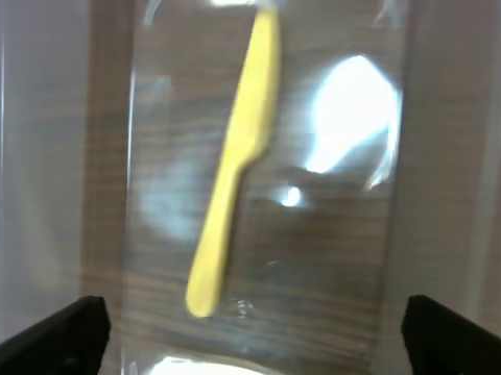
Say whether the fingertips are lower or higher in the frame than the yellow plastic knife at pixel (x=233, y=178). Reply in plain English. The fingertips are lower in the frame.
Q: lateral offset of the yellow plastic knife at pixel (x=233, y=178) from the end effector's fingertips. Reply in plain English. Something like 1.1 cm left.
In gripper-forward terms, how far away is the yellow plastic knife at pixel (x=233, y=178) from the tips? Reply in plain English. It's 11.3 cm.
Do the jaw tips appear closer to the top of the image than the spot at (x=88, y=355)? Yes.
